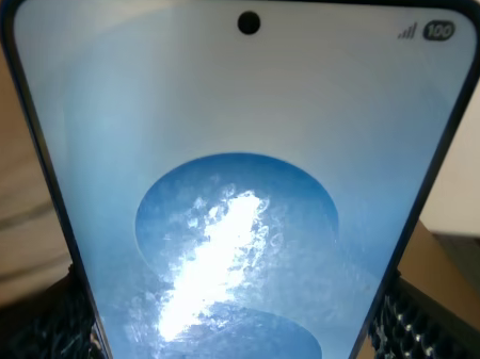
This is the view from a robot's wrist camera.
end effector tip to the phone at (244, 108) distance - 0.054 m
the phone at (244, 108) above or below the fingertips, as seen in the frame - above
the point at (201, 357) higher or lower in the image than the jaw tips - lower
